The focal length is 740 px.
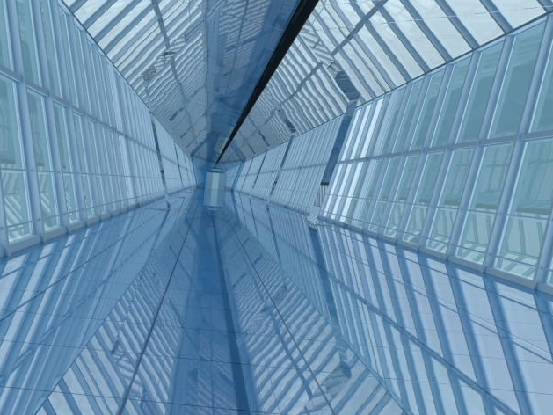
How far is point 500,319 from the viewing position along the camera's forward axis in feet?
26.9

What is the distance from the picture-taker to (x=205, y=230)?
17081 millimetres

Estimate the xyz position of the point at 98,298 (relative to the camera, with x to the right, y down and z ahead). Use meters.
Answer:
(-1.50, 0.73, 6.81)

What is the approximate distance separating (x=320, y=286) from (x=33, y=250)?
359cm

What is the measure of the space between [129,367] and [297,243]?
11352 mm

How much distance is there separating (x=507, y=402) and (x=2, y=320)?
3.19 m

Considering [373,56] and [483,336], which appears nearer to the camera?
[483,336]

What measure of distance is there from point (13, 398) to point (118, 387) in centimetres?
57

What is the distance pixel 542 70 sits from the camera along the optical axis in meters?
13.6

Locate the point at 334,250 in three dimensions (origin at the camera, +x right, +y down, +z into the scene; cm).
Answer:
(107, 72, 1526)

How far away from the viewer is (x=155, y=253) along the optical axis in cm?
1107

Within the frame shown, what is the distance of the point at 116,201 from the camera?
20.5 m

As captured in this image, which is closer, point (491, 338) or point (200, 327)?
point (200, 327)

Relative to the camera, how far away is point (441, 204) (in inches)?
1251

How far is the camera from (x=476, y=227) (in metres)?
30.8

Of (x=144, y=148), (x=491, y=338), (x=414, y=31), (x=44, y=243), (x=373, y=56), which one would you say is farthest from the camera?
(x=144, y=148)

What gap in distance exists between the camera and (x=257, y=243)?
48.6ft

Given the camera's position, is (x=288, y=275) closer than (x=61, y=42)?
Yes

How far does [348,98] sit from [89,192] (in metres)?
9.42

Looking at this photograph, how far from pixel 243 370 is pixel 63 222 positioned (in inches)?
346

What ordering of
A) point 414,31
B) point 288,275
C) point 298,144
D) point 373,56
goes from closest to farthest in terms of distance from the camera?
point 288,275, point 414,31, point 373,56, point 298,144

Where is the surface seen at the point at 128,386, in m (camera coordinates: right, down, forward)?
(-0.76, 0.86, 4.25)

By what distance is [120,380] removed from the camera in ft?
14.3
